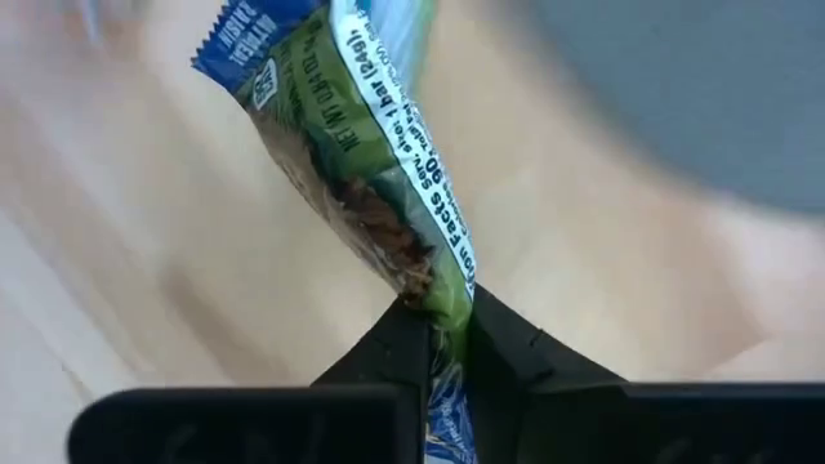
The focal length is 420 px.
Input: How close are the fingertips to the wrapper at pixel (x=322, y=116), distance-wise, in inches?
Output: 2.3 in.
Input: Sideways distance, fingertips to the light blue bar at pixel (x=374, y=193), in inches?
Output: 0.7 in left.
